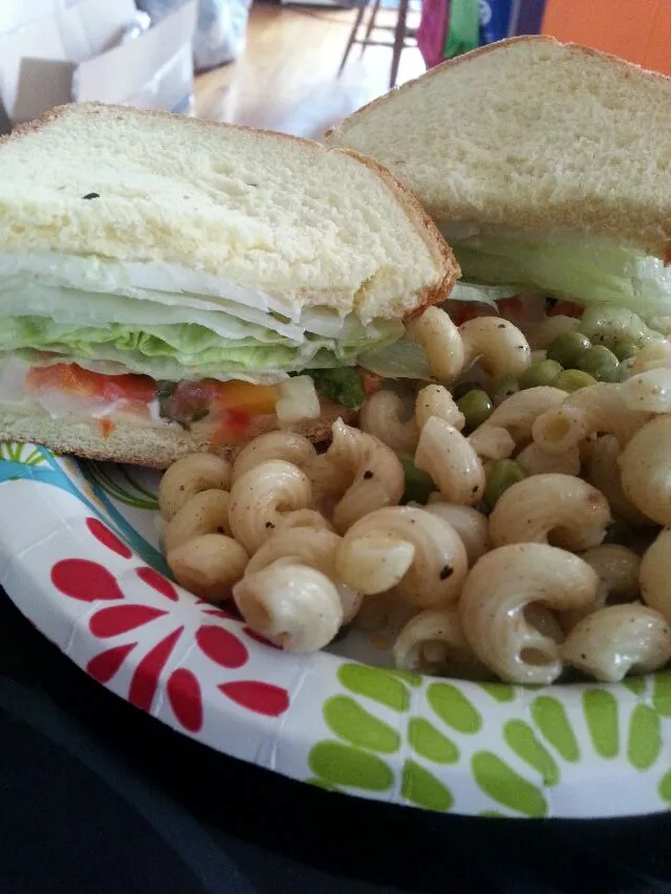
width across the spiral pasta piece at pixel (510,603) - 0.8 inches
